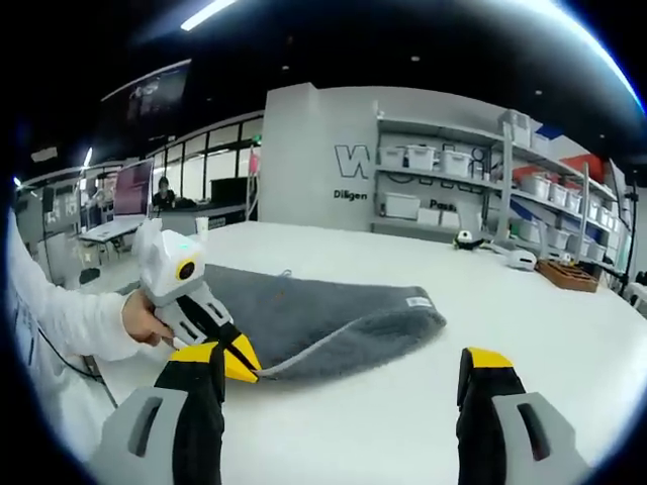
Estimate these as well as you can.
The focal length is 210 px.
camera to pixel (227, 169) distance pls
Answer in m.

Depth: 3.660 meters.

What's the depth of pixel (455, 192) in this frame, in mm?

It's 2392 millimeters away.

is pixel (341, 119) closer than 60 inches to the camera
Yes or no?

No.

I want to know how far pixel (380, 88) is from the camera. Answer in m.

The depth is 2.254 meters.

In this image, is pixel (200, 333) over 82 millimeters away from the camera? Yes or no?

Yes.

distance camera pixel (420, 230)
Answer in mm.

The depth is 2591 millimeters.

